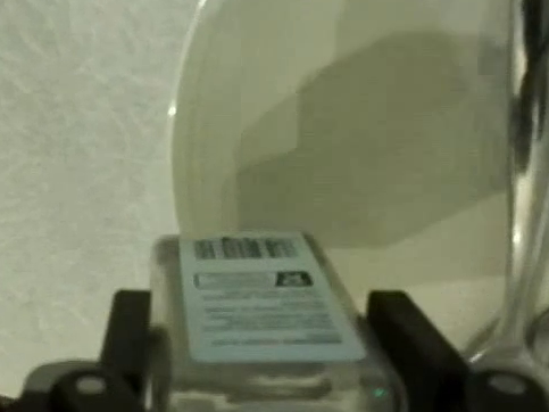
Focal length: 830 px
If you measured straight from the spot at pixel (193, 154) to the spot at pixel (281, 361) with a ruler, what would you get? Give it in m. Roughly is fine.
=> approx. 0.11 m
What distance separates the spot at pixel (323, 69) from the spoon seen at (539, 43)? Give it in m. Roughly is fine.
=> approx. 0.05 m
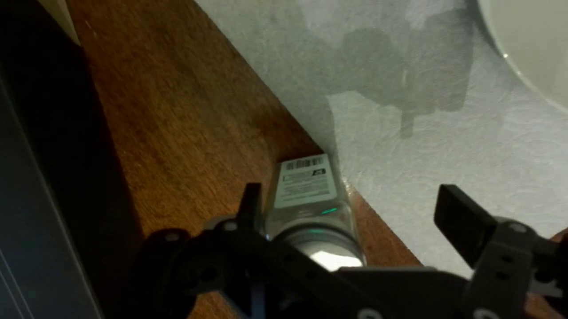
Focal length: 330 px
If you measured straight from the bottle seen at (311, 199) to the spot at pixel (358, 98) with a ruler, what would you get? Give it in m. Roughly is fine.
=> approx. 0.08 m
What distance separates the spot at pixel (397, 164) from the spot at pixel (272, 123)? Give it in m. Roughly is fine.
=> approx. 0.09 m
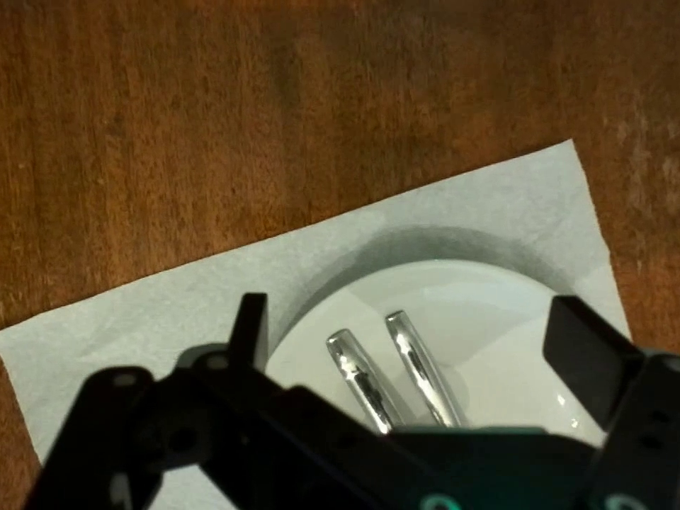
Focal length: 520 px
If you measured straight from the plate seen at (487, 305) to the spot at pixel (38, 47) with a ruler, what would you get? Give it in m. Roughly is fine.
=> approx. 0.28 m
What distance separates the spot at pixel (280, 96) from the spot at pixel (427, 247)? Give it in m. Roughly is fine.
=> approx. 0.12 m
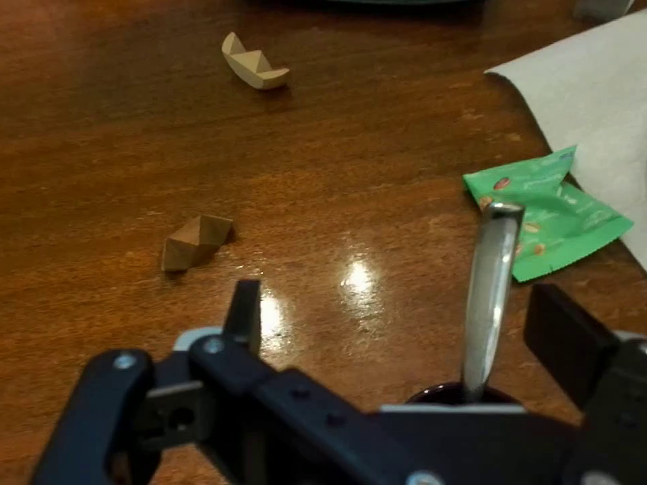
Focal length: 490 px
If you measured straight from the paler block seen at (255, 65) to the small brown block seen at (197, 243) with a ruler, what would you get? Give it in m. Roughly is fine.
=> approx. 0.18 m
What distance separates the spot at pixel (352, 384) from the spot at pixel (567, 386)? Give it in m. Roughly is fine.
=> approx. 0.21 m
